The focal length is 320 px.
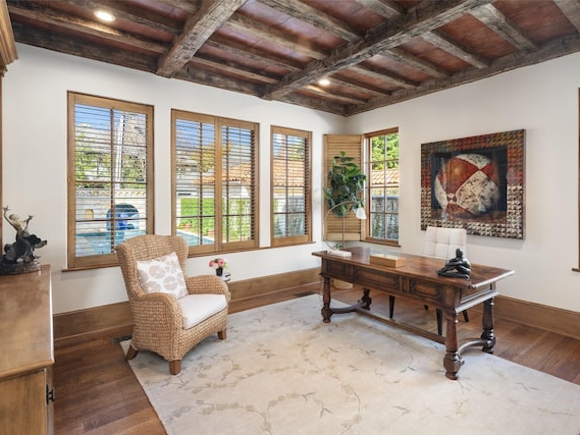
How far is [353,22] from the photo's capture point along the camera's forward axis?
112 inches

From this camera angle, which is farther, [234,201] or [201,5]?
[234,201]

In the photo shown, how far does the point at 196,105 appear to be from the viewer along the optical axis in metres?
3.98

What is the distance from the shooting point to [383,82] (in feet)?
14.2

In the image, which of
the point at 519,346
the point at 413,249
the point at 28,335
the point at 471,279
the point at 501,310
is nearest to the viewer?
the point at 28,335

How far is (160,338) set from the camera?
2588mm

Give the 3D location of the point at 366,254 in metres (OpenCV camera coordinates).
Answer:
(0.85, 0.40, 3.54)

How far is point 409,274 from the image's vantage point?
8.59 feet

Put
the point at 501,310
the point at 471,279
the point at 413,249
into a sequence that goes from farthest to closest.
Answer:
the point at 413,249 > the point at 501,310 > the point at 471,279

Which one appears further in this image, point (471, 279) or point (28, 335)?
point (471, 279)

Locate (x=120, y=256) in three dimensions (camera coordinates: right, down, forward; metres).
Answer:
(-1.43, 0.33, 2.77)

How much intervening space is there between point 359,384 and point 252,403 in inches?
30.9

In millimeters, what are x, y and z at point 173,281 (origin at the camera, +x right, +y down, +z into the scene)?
(-1061, 587, 2984)

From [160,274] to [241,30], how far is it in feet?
7.44

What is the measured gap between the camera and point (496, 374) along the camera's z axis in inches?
96.7

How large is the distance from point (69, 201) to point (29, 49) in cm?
141

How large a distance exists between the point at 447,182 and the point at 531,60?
1506mm

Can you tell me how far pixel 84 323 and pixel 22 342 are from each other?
7.91 ft

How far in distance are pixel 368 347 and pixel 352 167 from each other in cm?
287

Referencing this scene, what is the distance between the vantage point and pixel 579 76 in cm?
303

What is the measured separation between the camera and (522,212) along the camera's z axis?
3.43m

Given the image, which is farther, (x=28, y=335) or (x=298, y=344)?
(x=298, y=344)

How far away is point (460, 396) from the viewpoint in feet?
7.19
